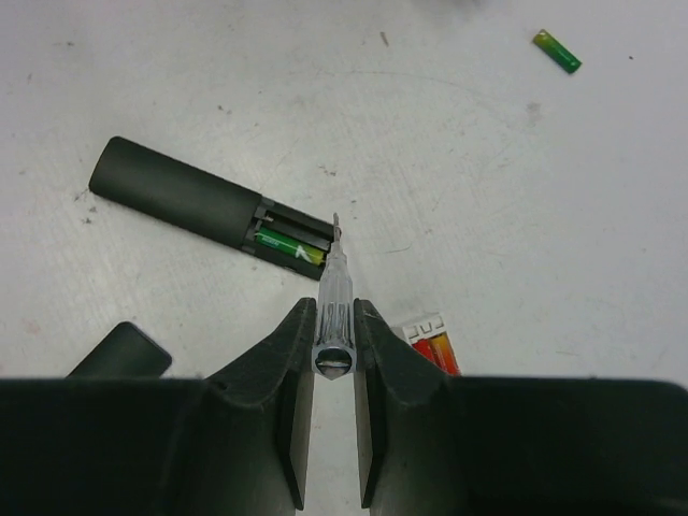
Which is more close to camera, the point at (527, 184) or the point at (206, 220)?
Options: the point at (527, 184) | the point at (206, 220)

the point at (206, 220)

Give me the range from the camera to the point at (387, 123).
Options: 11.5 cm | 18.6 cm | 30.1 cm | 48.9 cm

30.1 cm

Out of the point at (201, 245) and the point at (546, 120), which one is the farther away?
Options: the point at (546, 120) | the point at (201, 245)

the point at (546, 120)

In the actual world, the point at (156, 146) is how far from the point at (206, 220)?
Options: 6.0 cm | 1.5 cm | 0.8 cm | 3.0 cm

6.0 cm

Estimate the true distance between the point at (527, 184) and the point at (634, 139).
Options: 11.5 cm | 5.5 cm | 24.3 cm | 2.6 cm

11.5 cm

